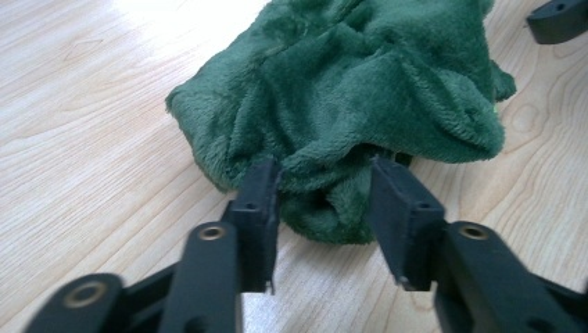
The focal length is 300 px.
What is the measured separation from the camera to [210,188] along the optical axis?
162 millimetres

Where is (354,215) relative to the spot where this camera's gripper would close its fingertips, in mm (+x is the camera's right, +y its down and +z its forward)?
(14, 11, 2)

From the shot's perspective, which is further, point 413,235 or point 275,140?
point 275,140

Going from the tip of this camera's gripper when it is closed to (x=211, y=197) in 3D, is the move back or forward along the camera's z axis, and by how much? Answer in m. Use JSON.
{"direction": "forward", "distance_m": 0.045}

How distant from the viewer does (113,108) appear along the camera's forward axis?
19.7cm

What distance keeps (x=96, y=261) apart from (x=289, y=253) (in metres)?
0.09

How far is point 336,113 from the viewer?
119 millimetres

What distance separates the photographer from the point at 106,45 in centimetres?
23.4

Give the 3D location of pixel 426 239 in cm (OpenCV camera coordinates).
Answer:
(3.3, 1.8, 7.4)

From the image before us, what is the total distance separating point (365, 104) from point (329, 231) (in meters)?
0.05

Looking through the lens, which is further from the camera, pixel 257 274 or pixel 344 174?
pixel 344 174

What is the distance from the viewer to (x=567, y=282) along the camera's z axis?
0.13 metres

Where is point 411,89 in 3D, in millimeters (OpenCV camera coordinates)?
(47, -31, 120)

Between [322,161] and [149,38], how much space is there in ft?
0.66

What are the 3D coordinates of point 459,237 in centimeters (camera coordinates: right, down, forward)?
(3.7, 1.6, 6.7)

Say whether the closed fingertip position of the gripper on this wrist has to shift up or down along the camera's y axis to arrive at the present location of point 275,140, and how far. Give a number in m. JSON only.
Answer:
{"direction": "up", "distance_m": 0.018}

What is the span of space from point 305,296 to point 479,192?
10.1 centimetres

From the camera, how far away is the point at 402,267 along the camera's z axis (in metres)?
0.08

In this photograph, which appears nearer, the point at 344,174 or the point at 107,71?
the point at 344,174

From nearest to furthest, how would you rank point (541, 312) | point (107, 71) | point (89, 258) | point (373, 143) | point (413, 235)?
point (541, 312)
point (413, 235)
point (373, 143)
point (89, 258)
point (107, 71)

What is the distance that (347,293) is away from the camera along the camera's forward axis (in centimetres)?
13.1

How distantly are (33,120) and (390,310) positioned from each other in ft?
0.79

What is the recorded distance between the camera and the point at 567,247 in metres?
0.14

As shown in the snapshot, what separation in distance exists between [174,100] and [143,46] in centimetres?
13.3

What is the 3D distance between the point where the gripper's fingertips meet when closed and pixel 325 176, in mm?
7

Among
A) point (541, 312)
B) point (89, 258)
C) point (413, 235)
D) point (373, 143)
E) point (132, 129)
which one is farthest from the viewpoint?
point (132, 129)

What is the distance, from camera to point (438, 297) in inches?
2.82
